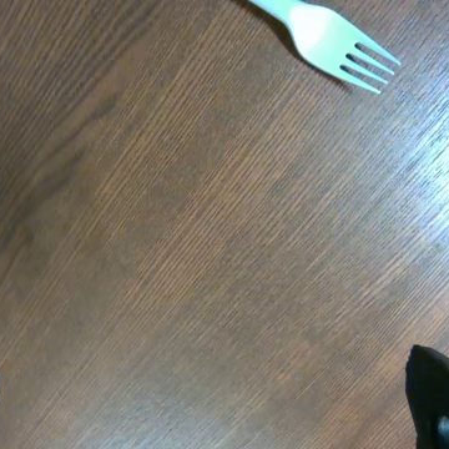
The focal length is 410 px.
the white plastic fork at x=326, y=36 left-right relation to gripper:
Right
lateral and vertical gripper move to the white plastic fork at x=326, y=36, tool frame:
Right 6.7 cm, up 7.2 cm
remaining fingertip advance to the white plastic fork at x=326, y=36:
15.2 cm
